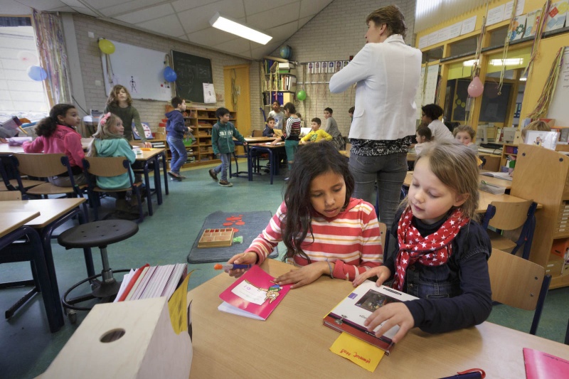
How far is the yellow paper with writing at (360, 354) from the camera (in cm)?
64.1
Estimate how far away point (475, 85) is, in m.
4.39
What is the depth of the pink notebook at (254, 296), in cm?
83.9
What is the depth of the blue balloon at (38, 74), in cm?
439.8
